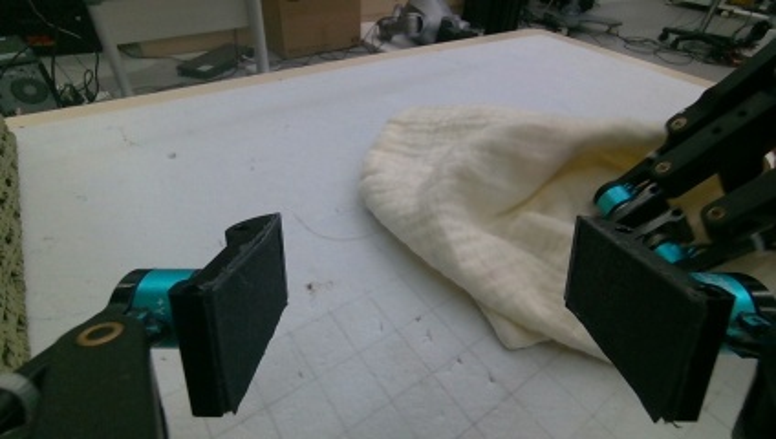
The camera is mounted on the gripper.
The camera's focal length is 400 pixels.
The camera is 15 centimetres above the table.
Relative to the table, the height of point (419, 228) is 2 centimetres.
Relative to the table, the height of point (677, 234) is 5 centimetres.
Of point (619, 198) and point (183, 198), point (183, 198) is lower.
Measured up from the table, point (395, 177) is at 2 centimetres.
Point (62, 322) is 0 centimetres above the table.
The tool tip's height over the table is 7 centimetres.
